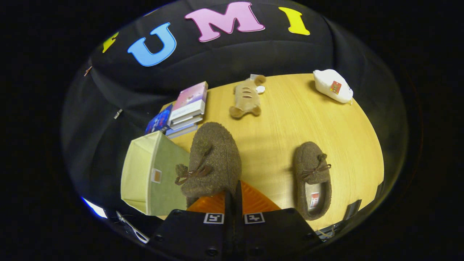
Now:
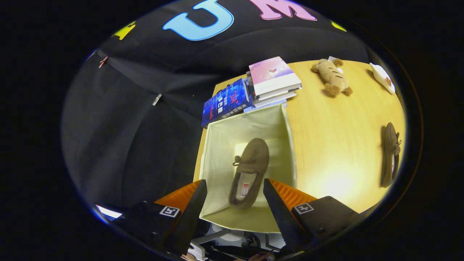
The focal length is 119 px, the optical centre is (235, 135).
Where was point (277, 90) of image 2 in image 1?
[184, 116]
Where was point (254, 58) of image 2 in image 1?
[191, 82]
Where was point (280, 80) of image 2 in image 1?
[189, 107]
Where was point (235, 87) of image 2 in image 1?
[166, 111]
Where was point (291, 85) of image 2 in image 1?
[193, 111]
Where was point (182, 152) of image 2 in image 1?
hidden
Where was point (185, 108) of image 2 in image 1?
[140, 123]
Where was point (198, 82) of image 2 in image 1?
[151, 101]
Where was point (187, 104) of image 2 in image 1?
[142, 120]
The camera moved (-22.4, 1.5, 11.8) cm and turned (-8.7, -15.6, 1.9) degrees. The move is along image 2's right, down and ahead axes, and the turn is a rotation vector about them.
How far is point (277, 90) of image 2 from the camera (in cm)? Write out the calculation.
Match in image 1: (184, 116)
Lens distortion: too large to triangulate
Depth by eye ≈ 34.1 cm
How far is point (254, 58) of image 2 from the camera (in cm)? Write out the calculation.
Match in image 1: (191, 82)
Lens distortion: too large to triangulate
Depth by eye ≈ 53.2 cm
